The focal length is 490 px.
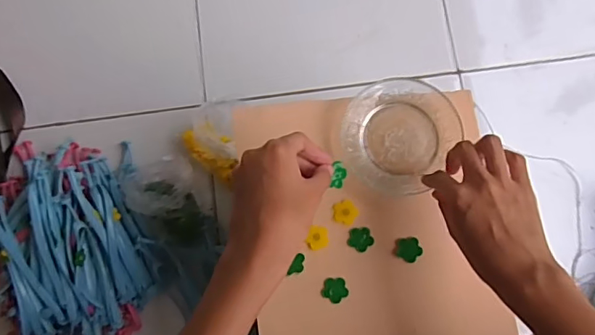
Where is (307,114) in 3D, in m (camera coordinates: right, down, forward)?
(0.010, -0.053, 0.501)

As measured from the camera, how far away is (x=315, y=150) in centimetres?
40.3

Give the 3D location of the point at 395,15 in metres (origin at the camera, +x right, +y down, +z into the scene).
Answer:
(0.153, -0.238, 0.773)

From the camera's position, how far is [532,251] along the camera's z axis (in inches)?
14.17

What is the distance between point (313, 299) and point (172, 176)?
308 millimetres

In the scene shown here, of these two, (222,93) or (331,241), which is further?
(222,93)

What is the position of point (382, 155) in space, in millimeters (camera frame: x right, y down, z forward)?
(84, -12, 486)

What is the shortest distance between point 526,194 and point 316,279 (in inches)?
7.81

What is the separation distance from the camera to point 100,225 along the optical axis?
646mm

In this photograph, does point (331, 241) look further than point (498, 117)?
No

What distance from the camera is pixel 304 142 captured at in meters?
0.391

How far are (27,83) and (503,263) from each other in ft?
2.351

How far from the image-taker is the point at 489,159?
396 mm

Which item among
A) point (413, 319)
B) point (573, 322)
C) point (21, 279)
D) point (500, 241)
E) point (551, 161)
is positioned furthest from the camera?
point (551, 161)

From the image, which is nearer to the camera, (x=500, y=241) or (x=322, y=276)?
(x=500, y=241)

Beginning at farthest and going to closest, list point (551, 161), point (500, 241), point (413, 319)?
1. point (551, 161)
2. point (413, 319)
3. point (500, 241)

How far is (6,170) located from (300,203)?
0.569 metres

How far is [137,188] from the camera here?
68.8 centimetres

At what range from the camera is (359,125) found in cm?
48.0

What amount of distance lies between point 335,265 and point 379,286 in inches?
1.75

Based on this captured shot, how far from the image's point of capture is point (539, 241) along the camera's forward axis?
1.210 feet

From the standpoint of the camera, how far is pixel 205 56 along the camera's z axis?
0.781 metres

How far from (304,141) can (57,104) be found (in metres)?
0.534
